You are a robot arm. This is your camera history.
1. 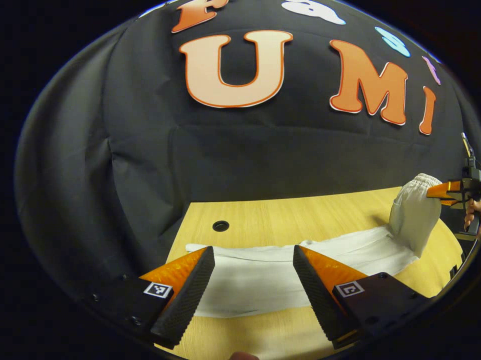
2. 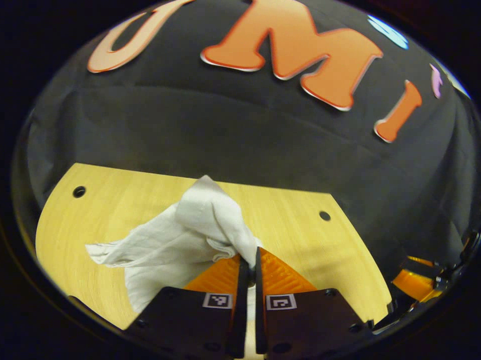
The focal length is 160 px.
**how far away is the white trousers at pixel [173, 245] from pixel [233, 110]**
approximately 0.313 m

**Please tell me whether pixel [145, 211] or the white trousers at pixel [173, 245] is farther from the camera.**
pixel [145, 211]

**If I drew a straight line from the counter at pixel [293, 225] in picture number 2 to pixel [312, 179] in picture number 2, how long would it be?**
approximately 0.176 m

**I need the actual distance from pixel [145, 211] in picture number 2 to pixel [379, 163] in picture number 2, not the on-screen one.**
approximately 0.688 m

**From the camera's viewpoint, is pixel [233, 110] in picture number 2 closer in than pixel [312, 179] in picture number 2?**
yes

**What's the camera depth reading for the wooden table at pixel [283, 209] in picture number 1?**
approximately 0.562 m

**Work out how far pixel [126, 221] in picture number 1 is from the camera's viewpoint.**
approximately 0.442 m

